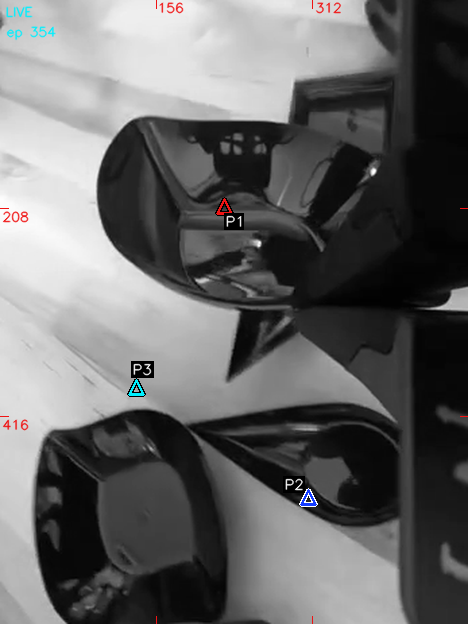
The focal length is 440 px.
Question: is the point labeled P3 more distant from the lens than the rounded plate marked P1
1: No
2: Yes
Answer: 2

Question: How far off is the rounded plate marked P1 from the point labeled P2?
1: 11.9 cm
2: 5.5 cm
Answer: 1

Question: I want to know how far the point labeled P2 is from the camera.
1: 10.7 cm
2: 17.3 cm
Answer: 2

